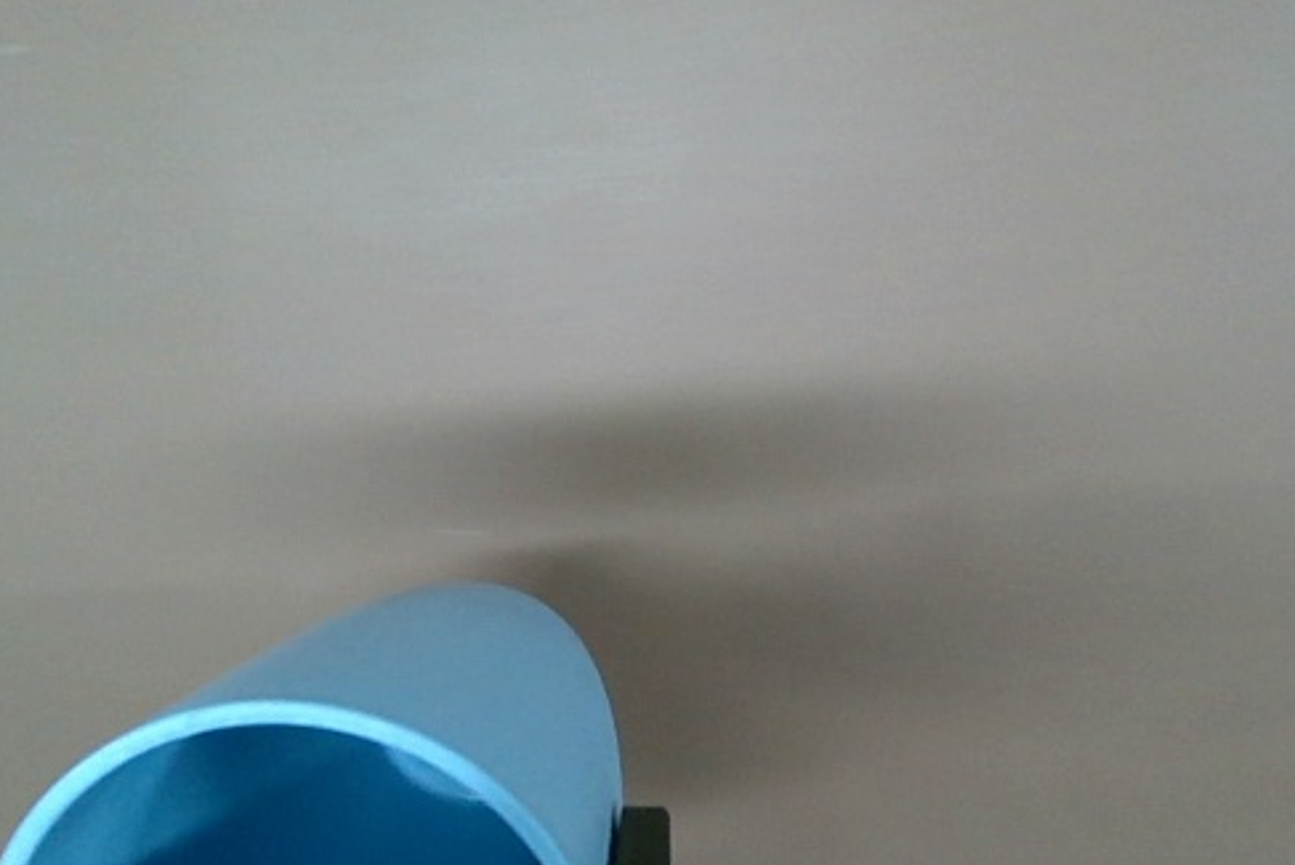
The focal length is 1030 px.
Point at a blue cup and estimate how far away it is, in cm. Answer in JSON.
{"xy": [365, 791], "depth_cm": 21.5}
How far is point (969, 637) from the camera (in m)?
0.310
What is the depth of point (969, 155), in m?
0.281
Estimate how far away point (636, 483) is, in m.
0.295
